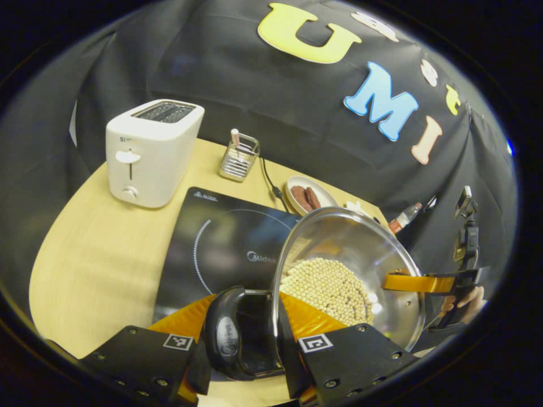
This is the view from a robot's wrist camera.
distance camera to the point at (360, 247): 25.2 centimeters
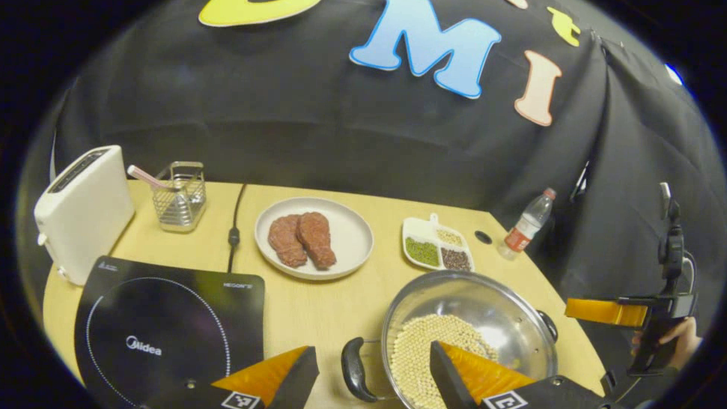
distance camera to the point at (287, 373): 9.1 centimeters
